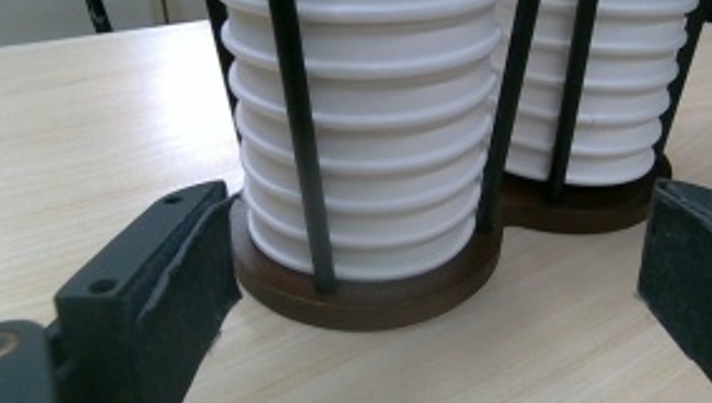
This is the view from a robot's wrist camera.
Question: how much behind the surface at (x=683, y=386) is the surface at (x=242, y=258)
Answer: 1.5 inches.

Question: Need depth of the surface at (x=255, y=207) from the camera.
Answer: 7.5 inches.

Question: Depth estimate for the holder at (x=378, y=293), please.
Answer: 7.0 inches.

Question: quick q: the surface at (x=557, y=28) under 20 inches from the cam? (Y/N)
Answer: Y.

Question: Say the depth of the surface at (x=451, y=132).
Answer: 6.3 inches.

Question: In this picture, how far from the camera is the surface at (x=660, y=54)?
Answer: 7.5 inches.

Question: How far off is the surface at (x=71, y=255) from whoever took this picture?
Answer: 8.4 inches.

